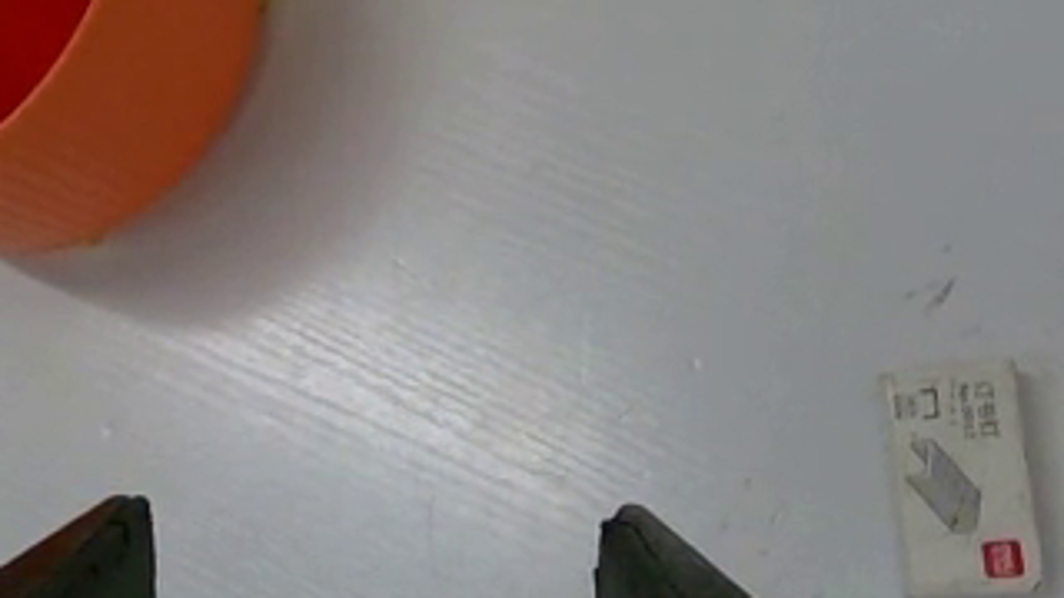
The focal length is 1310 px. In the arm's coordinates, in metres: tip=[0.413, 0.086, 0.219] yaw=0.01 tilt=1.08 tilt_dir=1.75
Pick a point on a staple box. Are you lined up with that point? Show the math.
Staple box: at (962, 476)
Going straight down, the gripper lands at: (642, 571)
Gap right in the image: about 0.078 m
Gap up in the image: about 0.021 m
Image right, in the arm's axes = (cos(yaw), sin(yaw)) = (cos(0.01), sin(0.01)) = (1.000, 0.010)
Image up, in the arm's axes = (-sin(yaw), cos(yaw)) = (-0.010, 1.000)
Move = gap right * image right + gap up * image up = 0.078 * (1.000, 0.010) + 0.021 * (-0.010, 1.000) = (0.078, 0.022) m
Target = tip + move = (0.413, 0.086) + (0.078, 0.022) = (0.491, 0.108) m
Length of the move = sqrt(0.078^2 + 0.022^2) = 0.081 m
Lined up (within 0.02 m)? 0.081 >= 0.02, so no
